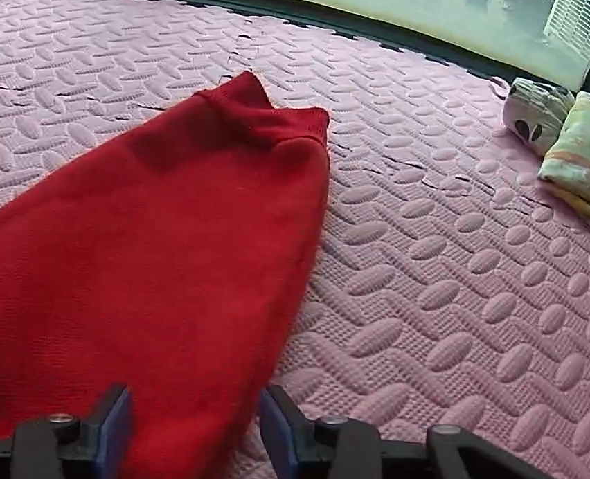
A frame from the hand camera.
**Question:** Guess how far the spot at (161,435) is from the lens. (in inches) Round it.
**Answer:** Depth: 6in.

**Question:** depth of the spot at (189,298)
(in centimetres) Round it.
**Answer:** It's about 20cm away.

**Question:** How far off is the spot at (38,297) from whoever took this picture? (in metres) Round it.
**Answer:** Estimated at 0.18m.

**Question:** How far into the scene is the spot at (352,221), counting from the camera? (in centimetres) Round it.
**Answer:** Roughly 29cm.

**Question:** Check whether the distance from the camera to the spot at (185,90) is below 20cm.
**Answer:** no

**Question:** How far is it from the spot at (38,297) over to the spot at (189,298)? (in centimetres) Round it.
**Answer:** 6cm

